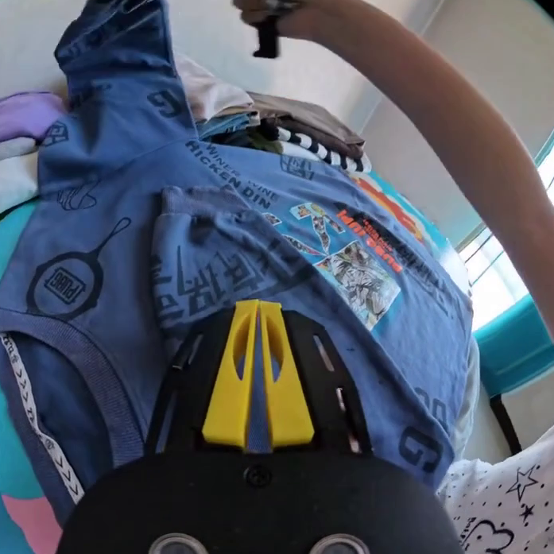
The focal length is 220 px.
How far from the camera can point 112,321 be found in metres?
0.177

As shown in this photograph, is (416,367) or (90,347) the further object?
(416,367)

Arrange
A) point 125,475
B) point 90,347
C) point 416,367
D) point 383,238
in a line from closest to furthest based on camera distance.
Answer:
1. point 125,475
2. point 90,347
3. point 416,367
4. point 383,238

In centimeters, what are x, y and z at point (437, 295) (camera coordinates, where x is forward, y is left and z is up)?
(42.8, -35.7, -3.2)

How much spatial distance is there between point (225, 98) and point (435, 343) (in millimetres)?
617

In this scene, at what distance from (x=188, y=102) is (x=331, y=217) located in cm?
34.9

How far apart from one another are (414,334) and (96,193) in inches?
21.09

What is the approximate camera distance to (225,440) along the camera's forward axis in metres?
0.054

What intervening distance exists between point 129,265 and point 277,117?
53.6 centimetres

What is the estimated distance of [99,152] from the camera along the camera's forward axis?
0.246 meters

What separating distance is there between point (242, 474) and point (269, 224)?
0.314 metres

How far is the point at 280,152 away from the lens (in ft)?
1.747

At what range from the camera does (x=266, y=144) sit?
53.6cm

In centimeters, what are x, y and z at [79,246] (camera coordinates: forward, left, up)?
(20.7, 23.8, 4.3)

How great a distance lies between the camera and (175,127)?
1.056ft

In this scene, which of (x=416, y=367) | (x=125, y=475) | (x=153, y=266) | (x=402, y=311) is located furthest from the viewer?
(x=402, y=311)

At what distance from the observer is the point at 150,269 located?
0.227 metres

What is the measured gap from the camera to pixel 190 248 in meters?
0.263

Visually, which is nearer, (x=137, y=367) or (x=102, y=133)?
(x=137, y=367)

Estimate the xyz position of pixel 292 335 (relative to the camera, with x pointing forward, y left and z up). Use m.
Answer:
(0.095, -0.007, -0.025)

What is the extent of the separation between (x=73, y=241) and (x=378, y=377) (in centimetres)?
42.0

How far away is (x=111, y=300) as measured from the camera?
0.189 meters

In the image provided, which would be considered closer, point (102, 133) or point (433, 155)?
point (102, 133)
